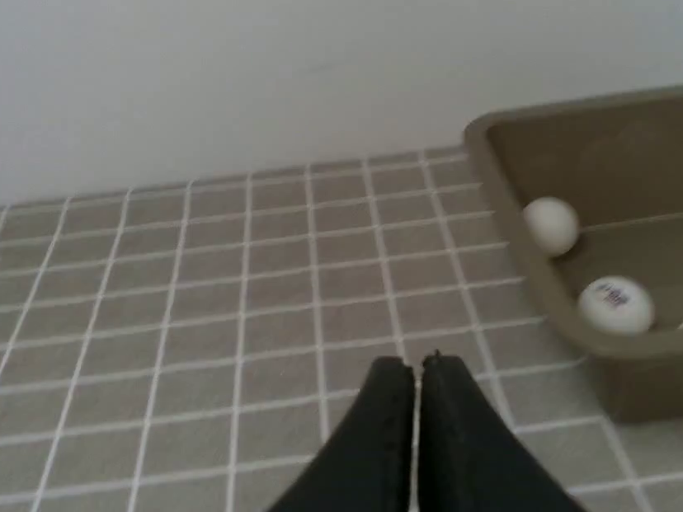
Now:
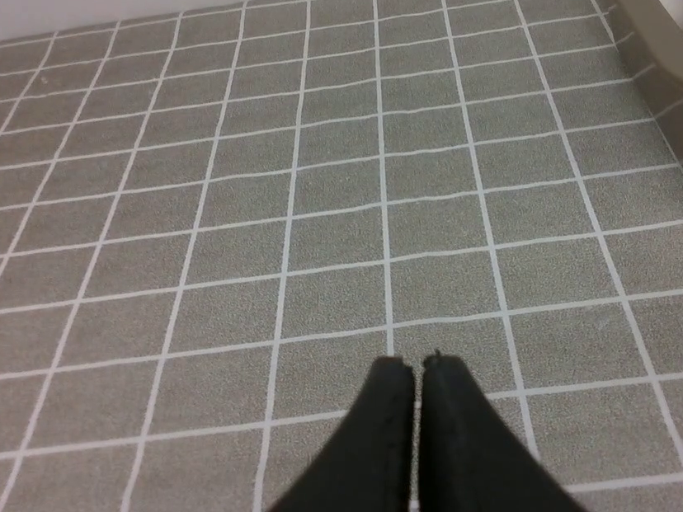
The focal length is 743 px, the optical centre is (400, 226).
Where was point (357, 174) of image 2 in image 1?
[298, 364]
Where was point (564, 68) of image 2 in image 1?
[477, 262]
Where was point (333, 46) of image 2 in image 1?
[272, 231]
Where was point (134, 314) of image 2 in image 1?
out of view
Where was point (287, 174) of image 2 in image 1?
[233, 363]
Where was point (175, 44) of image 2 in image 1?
[123, 223]
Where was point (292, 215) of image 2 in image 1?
[238, 406]
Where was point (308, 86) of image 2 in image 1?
[250, 273]
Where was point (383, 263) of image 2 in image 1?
hidden
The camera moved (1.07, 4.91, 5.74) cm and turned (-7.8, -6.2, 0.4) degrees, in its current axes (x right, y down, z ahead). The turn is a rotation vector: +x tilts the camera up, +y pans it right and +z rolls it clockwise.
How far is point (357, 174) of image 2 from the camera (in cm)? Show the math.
Same point in image 1: (298, 364)
Lens distortion: small
With the camera's turn undone = (298, 364) rotated by (7.8, 6.2, -0.4) degrees = (381, 261)
Parallax in y = 261 - 174 = 87 px
Pixels from centre = 261 - 226 = 35 px
Depth = (focal length * move down - pixels from centre * move ahead) / parallax = (743 * 4.91 - 35 * 5.74) / 87 = (3648.13 - 200.9) / 87 = 3447.23 / 87 = 39.6 cm
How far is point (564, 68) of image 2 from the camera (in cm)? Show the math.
Same point in image 1: (477, 262)
Lens distortion: small
With the camera's turn undone = (477, 262) rotated by (7.8, 6.2, -0.4) degrees = (560, 159)
Parallax in y = 159 - 68 = 91 px
Pixels from centre = 159 - 226 = -67 px
Depth = (focal length * move down - pixels from centre * move ahead) / parallax = (743 * 4.91 - (-67) * 5.74) / 91 = (3648.13 - (-384.58)) / 91 = 4032.71 / 91 = 44.3 cm
